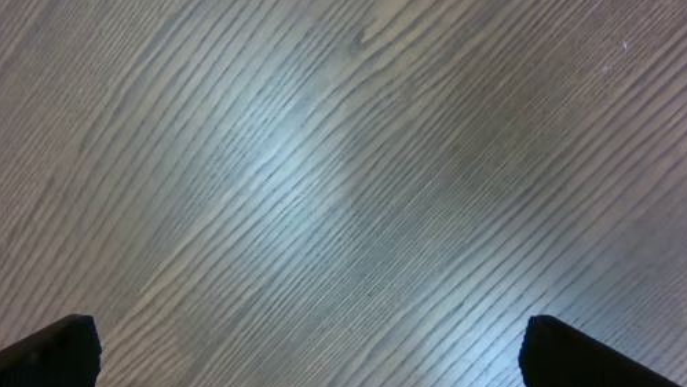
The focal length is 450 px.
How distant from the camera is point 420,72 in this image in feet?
1.080

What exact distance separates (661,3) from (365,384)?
351mm

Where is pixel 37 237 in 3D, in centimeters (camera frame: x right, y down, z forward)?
(-26.1, 3.8, 35.9)

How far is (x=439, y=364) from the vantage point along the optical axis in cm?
36.4

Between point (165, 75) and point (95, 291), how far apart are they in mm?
193

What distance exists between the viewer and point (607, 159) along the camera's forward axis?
335 millimetres

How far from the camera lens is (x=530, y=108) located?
1.085ft

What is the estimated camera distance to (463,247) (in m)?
0.348

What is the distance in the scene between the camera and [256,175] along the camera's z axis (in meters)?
0.345

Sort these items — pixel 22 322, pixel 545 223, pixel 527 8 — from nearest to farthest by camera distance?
pixel 527 8 < pixel 545 223 < pixel 22 322

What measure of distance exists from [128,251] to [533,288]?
32.2cm

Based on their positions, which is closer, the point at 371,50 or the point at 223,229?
the point at 371,50

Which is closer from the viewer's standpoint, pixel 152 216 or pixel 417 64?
pixel 417 64

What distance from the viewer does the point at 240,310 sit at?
36.3cm

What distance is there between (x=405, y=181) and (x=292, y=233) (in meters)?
0.096

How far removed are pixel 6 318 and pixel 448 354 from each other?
381 mm

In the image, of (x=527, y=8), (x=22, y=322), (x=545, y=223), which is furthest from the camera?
(x=22, y=322)

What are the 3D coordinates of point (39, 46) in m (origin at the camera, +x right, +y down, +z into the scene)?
(-0.246, -0.119, 0.334)

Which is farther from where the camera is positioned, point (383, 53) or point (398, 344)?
point (398, 344)

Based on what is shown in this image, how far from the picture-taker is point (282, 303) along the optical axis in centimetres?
36.1

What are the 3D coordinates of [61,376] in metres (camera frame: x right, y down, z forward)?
(-0.052, 0.034, 0.079)

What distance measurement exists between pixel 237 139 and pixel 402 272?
16.4cm

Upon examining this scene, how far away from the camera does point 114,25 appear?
1.081ft
